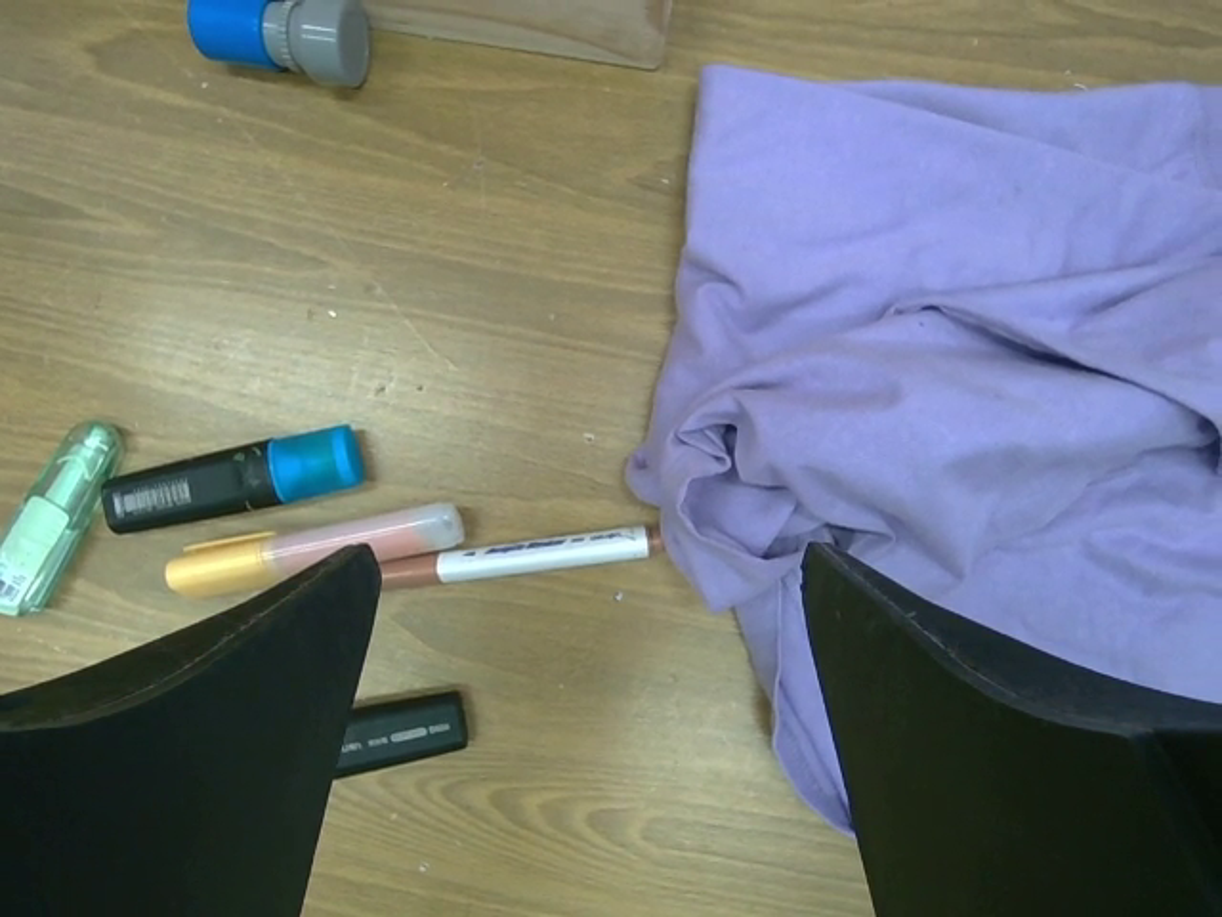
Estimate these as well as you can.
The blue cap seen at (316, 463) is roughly 25 millimetres across.
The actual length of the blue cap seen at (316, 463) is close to 35 millimetres.
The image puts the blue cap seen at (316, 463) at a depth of 299 millimetres.
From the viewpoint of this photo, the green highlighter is 301 millimetres away.
